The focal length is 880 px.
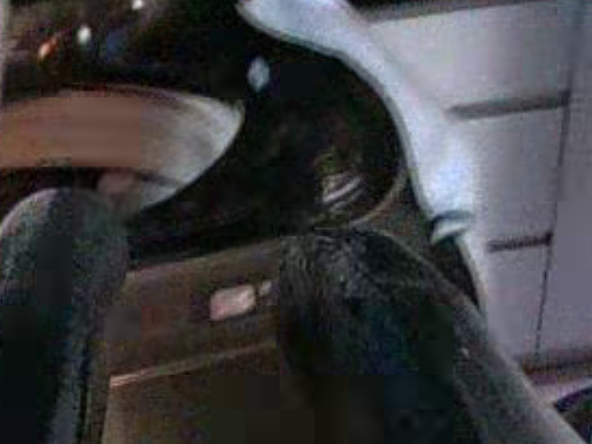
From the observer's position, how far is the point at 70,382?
0.068 meters

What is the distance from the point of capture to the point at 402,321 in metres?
0.079

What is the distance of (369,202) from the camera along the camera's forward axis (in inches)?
18.07

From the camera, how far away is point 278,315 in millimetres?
97

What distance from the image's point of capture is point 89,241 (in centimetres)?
9.2

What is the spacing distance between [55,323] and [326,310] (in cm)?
2.6

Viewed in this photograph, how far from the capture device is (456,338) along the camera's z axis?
77 millimetres

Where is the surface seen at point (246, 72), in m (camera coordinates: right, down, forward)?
(-0.040, -0.116, 0.677)

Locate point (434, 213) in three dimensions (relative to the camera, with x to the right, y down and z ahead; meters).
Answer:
(0.064, -0.005, 0.435)

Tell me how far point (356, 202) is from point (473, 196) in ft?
0.189

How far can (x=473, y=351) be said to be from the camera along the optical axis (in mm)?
76

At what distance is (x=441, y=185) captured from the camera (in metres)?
0.443

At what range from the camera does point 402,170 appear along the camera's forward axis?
0.457m

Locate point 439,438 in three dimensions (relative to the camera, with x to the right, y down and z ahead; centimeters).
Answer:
(1.0, 1.6, 6.8)

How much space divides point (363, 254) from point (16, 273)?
3.5cm

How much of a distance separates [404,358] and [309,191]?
419 millimetres
